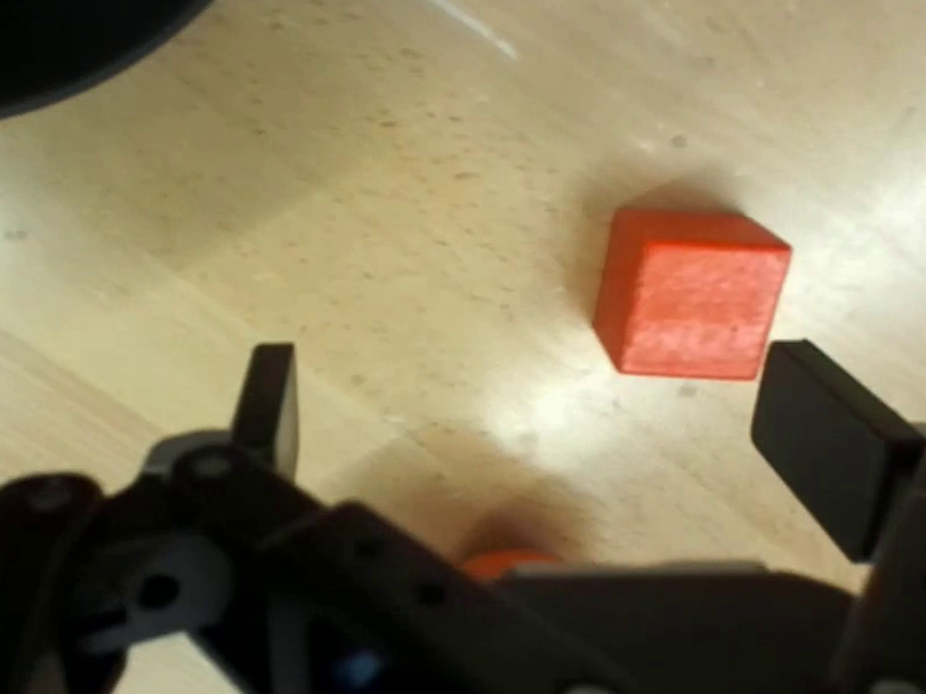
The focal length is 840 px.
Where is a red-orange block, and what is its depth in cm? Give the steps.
Position in the image: (697, 264)
Edges: (601, 288), (777, 300)
Span in pixels = √((777 − 601)² + (300 − 288)²) = 176 px
True span ≈ 4.3 cm
Depth = focal length × true span / span in pixels = 840 × 4.3 / 176 = 20.5 cm
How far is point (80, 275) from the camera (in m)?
0.23
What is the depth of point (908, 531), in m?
0.09
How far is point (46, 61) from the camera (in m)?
0.16
